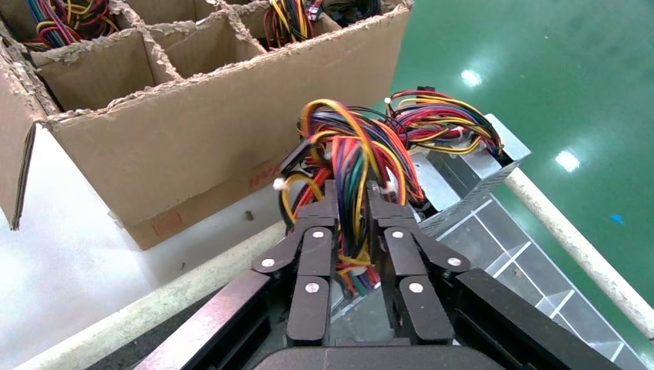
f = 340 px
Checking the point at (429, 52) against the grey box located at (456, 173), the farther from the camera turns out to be the point at (429, 52).
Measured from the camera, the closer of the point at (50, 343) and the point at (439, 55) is the point at (50, 343).
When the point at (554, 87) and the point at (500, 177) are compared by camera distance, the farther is the point at (554, 87).
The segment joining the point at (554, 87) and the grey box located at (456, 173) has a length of 90.4 inches.
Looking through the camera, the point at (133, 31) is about 11.9 inches away.
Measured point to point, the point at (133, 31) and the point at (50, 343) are 13.9 inches apart.
